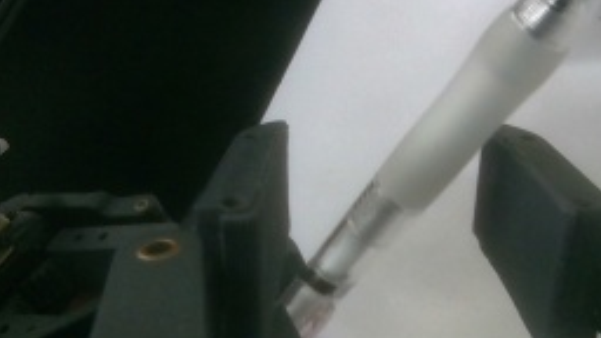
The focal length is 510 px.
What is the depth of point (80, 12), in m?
1.11
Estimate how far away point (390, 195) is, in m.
0.10
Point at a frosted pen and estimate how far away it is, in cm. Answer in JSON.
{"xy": [522, 45], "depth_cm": 7.3}
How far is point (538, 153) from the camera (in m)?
0.08
